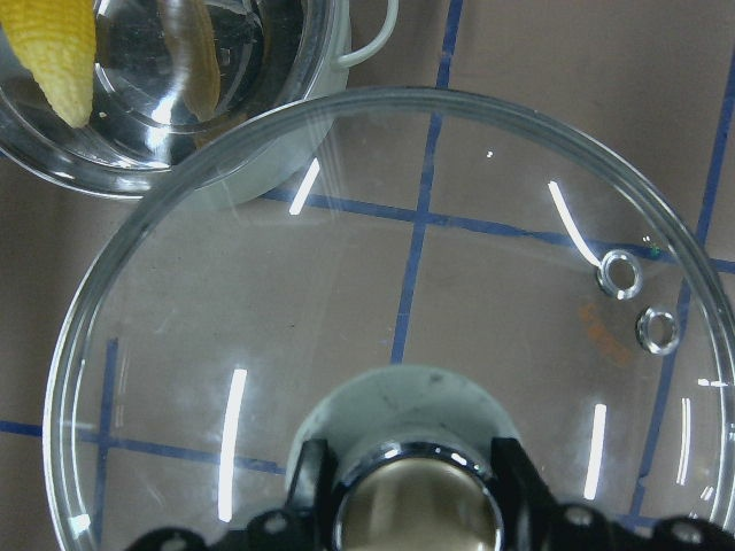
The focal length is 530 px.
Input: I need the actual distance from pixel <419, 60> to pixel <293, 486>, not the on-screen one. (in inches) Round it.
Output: Just about 15 inches.
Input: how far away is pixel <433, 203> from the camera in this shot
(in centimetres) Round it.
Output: 44 centimetres or so.
